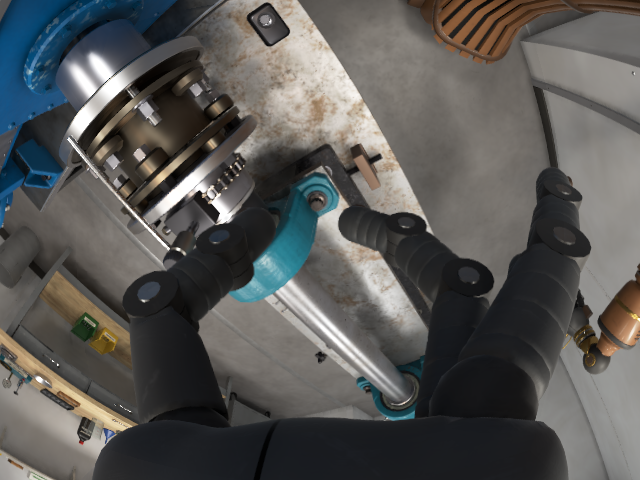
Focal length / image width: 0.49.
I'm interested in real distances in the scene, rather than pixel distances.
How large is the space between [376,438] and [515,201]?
6.379ft

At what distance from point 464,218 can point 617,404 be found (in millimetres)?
1839

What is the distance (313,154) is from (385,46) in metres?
0.827

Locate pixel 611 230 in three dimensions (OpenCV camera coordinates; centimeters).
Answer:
(140.0, -4.6, 102.6)

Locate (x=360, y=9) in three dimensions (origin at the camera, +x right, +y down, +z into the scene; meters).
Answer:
(0.169, -0.960, 1.040)

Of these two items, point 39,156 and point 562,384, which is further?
point 562,384

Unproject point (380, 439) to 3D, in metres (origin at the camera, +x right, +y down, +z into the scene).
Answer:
(0.007, 0.024, 0.032)

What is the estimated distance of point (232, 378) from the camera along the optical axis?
2.724m

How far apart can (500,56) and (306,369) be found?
264.0cm

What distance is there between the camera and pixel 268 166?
0.745 meters

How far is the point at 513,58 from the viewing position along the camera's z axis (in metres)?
1.107

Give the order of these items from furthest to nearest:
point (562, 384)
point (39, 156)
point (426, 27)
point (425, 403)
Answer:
point (562, 384) > point (426, 27) > point (39, 156) > point (425, 403)

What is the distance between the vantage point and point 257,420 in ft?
9.510

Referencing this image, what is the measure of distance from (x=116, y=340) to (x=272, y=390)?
1.608m

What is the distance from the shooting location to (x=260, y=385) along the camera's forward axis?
2.818 meters

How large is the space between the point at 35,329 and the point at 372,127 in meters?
2.803

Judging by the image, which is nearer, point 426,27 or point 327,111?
point 327,111

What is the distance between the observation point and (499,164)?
144.8 cm

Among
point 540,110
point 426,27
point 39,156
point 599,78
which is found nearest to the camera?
point 39,156

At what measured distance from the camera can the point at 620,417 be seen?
1.180 m

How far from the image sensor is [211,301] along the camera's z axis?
10.1 cm

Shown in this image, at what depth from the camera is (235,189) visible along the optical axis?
43.8cm

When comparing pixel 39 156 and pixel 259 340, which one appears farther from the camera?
pixel 259 340
